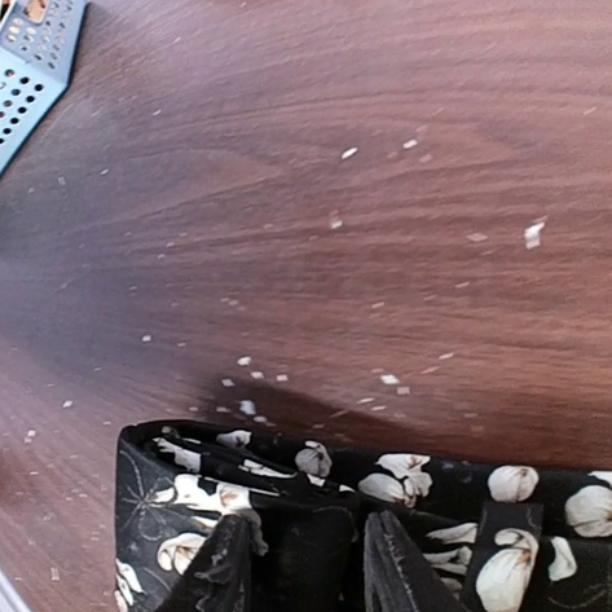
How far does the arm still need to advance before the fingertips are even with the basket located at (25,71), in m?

0.266 metres.

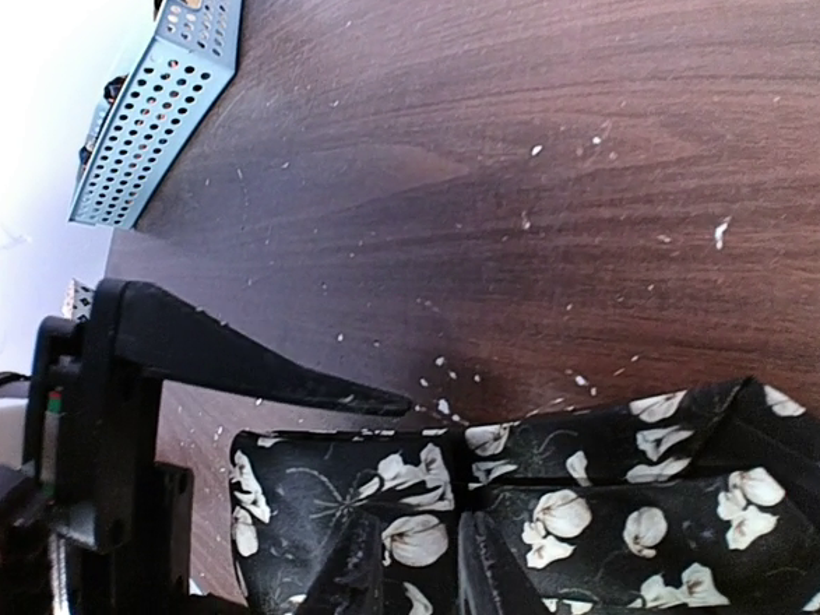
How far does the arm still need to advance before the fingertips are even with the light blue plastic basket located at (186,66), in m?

0.305 metres.

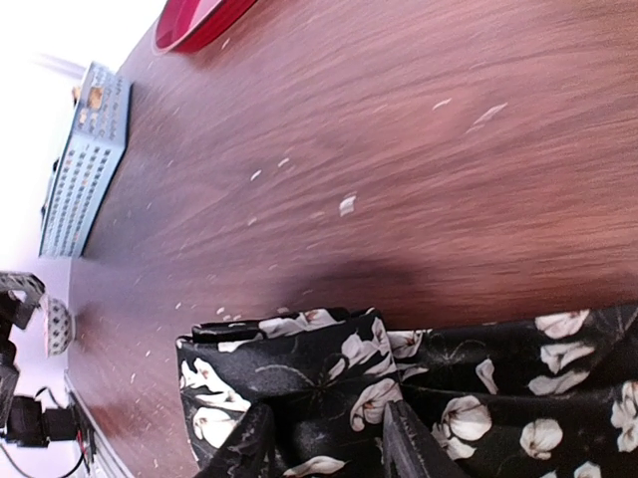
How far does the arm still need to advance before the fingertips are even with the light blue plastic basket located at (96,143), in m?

0.301 metres.

